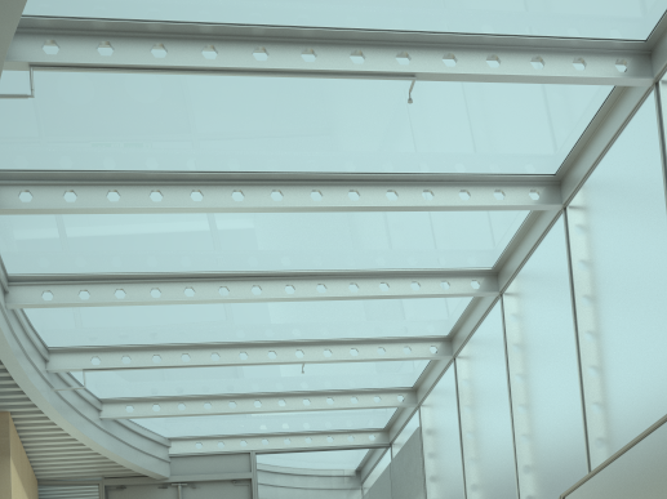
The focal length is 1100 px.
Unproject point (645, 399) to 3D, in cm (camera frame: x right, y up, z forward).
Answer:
(217, -96, 770)

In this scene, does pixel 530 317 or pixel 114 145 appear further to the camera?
pixel 530 317

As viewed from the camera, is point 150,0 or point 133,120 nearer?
point 150,0

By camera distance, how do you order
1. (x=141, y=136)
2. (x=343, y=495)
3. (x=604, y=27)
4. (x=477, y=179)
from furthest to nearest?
(x=343, y=495)
(x=477, y=179)
(x=141, y=136)
(x=604, y=27)

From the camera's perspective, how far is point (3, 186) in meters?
8.80

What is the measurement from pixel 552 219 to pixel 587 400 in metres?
1.72

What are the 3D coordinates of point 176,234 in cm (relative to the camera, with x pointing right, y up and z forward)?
(-129, 9, 985)

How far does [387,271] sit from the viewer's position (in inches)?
429

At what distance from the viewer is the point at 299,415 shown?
14745 mm

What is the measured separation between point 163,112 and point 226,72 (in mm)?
926

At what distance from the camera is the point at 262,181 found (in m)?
9.16

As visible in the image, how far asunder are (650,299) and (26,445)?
316 inches

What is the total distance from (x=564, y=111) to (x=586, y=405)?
2123mm

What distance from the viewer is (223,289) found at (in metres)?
10.9

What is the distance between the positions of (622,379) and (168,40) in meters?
3.71

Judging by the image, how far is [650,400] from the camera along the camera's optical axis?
7619 mm

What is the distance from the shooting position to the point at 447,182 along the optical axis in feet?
31.0

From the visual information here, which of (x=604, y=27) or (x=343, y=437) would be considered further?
(x=343, y=437)

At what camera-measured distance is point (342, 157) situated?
29.6 ft

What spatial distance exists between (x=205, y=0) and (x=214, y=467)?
884 cm

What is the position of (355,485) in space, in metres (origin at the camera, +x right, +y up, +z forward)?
(0.25, -3.11, 15.27)

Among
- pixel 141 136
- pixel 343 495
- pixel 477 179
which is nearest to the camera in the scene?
pixel 141 136

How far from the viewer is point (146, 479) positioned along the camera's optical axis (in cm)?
1481
